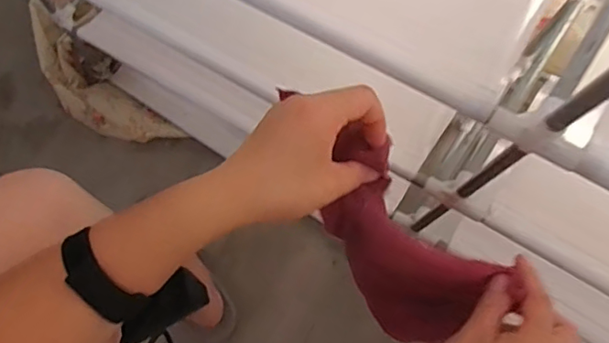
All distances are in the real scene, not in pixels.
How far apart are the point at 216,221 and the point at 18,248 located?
189 millimetres

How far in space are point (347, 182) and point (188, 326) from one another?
519 mm

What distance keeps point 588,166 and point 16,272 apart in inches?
14.72

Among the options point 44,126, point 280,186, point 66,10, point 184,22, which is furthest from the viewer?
point 44,126

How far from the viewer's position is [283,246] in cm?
85.6

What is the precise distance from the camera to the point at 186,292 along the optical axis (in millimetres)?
405

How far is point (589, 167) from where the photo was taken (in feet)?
1.22

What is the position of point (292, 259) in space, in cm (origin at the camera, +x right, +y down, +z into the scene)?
(-2.3, 13.6, 85.6)

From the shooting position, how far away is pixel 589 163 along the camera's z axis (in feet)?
1.22

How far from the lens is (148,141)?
2.957 feet

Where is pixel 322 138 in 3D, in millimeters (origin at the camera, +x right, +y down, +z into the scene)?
(10, -21, 365)

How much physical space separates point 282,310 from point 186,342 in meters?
0.15

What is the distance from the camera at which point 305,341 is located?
845 mm

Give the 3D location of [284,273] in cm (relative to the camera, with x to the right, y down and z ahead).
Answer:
(-3.5, 15.8, 85.3)

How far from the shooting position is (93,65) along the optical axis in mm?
911

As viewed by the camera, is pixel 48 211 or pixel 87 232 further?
pixel 48 211

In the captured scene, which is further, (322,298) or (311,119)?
(322,298)

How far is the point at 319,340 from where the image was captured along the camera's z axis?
84.7 centimetres

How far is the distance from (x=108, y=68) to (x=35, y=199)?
56.3 cm

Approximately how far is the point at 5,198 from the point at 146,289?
0.520 feet

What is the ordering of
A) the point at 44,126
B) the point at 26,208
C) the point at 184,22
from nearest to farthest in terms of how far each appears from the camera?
the point at 26,208
the point at 184,22
the point at 44,126

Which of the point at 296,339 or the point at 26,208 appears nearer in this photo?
the point at 26,208

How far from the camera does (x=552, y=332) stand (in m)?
0.45
